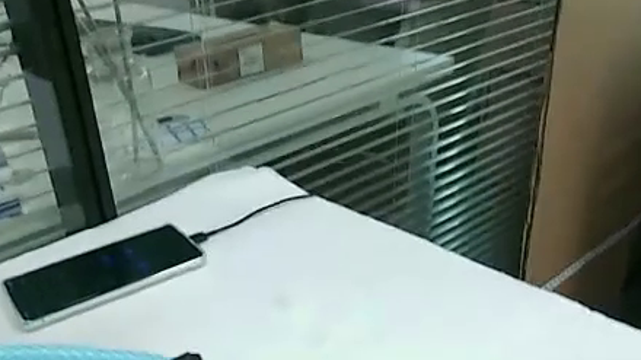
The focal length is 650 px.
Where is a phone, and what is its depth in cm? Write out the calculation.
Location: (105, 273)
Opposite edges: (14, 305), (194, 242)
Apparent size = √((194 - 14)² + (305 - 242)²) = 191 px
Physical size ≈ 16.4 cm
Distance = focal length · physical size / apparent size = 650 · 16.4 / 191 = 55.8 cm
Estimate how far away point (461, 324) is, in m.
0.483
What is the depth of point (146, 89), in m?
0.727
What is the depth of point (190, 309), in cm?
52.4
